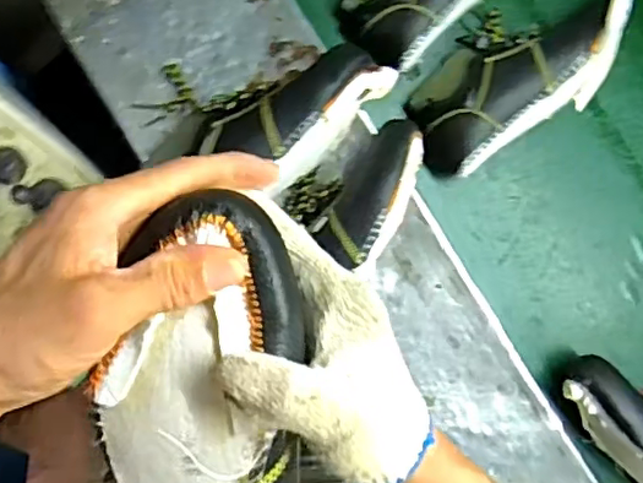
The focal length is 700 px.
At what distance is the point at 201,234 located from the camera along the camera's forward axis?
1.024 feet

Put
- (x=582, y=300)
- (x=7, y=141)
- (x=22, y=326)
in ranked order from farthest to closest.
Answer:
(x=582, y=300), (x=7, y=141), (x=22, y=326)

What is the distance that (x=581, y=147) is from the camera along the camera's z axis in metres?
0.828

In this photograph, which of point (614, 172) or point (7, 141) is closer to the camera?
point (7, 141)

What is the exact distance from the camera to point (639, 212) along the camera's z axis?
0.833 m

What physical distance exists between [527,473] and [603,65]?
47.3 centimetres

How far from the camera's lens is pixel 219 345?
31.9 cm

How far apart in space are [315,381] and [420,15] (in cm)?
52.5

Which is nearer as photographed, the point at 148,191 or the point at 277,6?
the point at 148,191

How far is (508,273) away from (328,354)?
20.79 inches

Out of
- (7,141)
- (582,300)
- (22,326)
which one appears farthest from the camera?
(582,300)

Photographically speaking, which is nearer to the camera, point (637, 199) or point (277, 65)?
point (277, 65)

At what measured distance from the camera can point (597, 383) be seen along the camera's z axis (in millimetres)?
760

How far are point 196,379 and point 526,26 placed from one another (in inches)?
25.17

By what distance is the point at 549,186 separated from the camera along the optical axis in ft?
2.712

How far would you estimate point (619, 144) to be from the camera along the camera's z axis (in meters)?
0.825

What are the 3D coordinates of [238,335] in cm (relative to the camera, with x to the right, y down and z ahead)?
(-3.7, 4.1, 31.8)

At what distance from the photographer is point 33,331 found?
10.90 inches

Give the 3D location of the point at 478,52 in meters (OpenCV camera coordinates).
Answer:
(0.178, -0.215, 0.766)

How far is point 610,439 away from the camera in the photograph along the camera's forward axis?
764 mm

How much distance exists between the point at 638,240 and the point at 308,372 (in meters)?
0.648

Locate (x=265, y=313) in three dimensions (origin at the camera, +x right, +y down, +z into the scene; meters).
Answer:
(-0.025, 0.031, 0.316)

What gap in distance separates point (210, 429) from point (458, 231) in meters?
0.546
